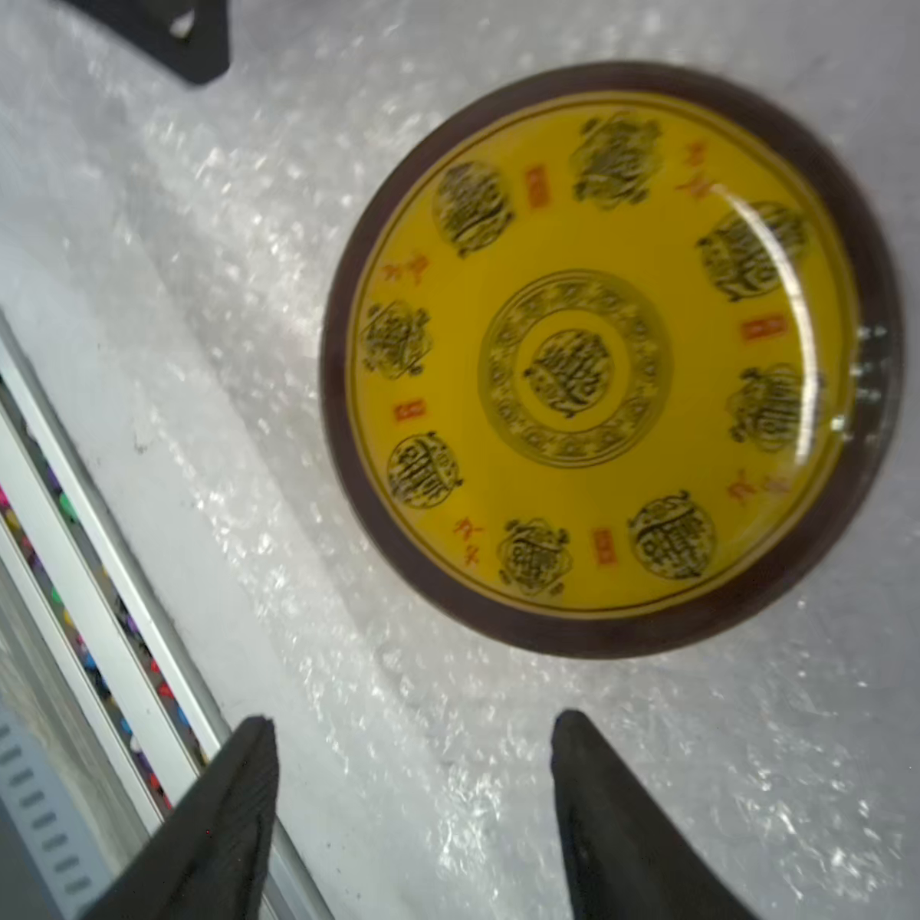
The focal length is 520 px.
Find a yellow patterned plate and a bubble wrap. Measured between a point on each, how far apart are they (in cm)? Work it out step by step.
Yellow patterned plate: at (611, 336), depth ≈ 15.6 cm
Bubble wrap: at (872, 752), depth ≈ 15.4 cm
Gap across the image ≈ 14.0 cm
Depth gap = 15.6 - 15.4 = 0.2 cm
Total distance = sqrt(gap across the image^2 + depth gap^2) = sqrt(14.0^2 + 0.2^2) = 14.0 cm
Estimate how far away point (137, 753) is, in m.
0.235
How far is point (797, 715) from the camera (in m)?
0.159
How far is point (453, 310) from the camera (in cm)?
16.5
